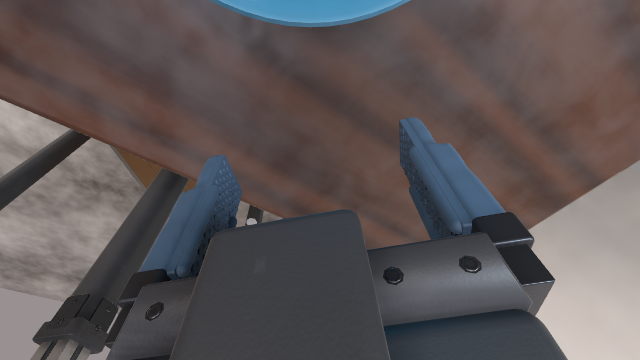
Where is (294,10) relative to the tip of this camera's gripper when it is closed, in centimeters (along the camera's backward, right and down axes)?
(3.3, -0.8, -6.3)

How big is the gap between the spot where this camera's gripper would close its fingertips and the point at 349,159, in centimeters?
8.3

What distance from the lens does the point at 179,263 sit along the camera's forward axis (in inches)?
3.82

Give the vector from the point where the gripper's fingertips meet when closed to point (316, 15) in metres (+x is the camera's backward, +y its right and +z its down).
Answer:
(0.034, 0.001, -0.060)

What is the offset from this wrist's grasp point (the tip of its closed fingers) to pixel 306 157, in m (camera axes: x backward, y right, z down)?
(-0.075, -0.008, -0.006)

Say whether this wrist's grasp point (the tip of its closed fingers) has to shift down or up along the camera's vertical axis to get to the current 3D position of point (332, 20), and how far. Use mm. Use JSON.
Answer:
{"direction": "up", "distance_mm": 58}

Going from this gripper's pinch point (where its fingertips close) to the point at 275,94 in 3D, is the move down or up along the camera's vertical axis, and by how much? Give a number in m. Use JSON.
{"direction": "up", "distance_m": 0.049}

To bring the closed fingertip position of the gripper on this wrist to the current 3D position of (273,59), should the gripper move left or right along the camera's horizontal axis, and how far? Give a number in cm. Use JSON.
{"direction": "left", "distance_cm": 2.8}

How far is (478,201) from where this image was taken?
9.1 centimetres

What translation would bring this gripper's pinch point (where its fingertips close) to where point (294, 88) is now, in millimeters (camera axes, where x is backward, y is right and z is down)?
(-39, -15, -52)

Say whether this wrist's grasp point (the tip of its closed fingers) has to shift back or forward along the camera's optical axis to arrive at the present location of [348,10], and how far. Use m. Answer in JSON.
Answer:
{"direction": "back", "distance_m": 0.034}

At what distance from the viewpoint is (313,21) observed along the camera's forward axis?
0.123m

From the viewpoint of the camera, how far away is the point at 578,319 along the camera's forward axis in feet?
1.714

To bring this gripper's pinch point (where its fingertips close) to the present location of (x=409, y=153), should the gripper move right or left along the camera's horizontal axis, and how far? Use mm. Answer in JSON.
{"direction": "right", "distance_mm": 43}

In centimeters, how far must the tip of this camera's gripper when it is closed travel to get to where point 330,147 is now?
7.2

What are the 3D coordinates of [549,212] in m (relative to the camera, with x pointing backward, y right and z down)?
(-0.284, 0.233, 0.033)

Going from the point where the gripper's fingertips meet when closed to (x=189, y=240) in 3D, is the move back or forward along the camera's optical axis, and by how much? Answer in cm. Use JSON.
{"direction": "back", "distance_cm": 5.3}

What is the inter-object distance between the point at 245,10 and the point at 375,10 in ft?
0.183
